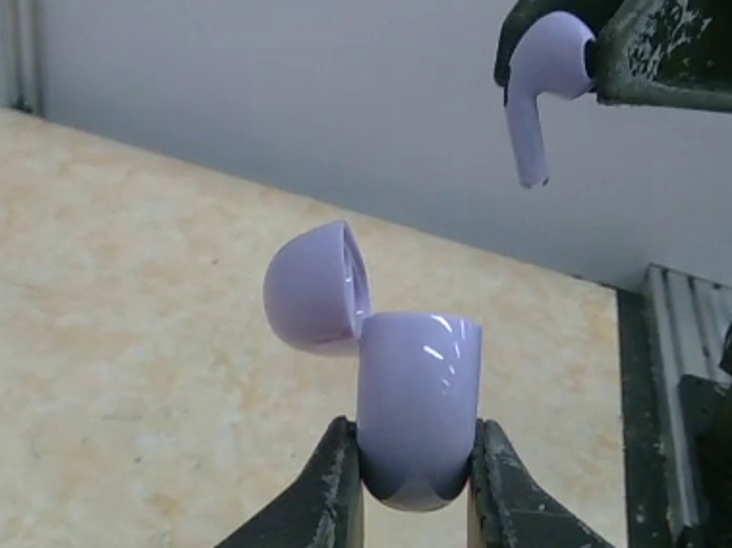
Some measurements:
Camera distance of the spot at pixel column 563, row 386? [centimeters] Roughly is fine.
Around 59 cm
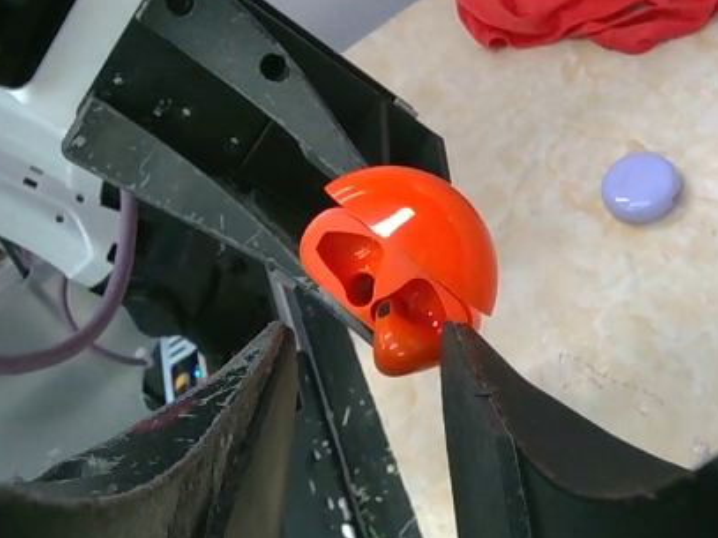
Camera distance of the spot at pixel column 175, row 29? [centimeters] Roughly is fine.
Around 19 cm
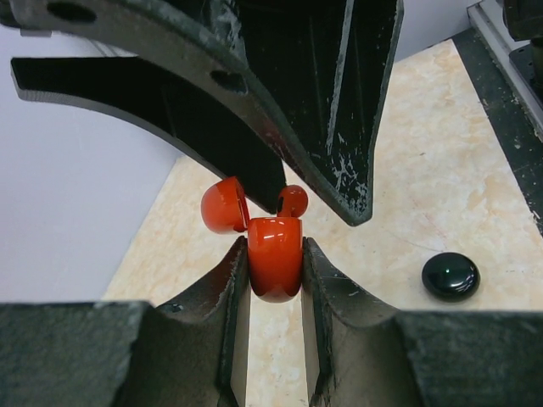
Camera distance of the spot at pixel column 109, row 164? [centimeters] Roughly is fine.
Around 74 cm
